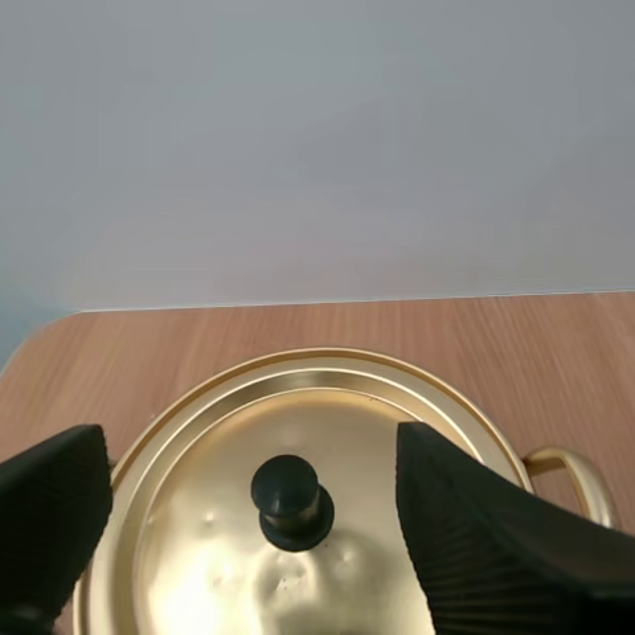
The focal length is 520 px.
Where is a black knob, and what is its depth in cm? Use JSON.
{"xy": [290, 499], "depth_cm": 16.9}
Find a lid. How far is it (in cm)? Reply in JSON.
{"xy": [199, 556], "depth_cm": 18.9}
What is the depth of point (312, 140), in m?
0.282
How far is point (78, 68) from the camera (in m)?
0.262
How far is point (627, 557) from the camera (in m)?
0.060
